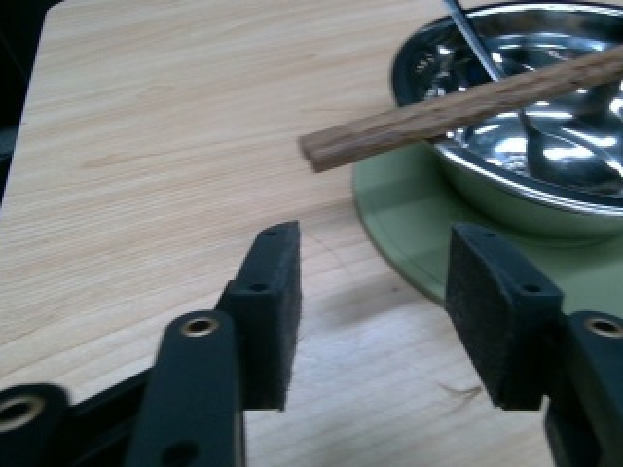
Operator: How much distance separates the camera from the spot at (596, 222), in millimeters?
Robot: ~133 millimeters
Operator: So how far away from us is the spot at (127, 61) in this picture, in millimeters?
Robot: ~287 millimeters
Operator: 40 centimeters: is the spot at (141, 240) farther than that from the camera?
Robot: nope
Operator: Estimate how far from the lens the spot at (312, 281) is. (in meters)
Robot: ~0.164 meters
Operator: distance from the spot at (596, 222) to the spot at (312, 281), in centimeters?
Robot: ~10.0 centimeters
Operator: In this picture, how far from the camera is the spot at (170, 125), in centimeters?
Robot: ~23.7 centimeters
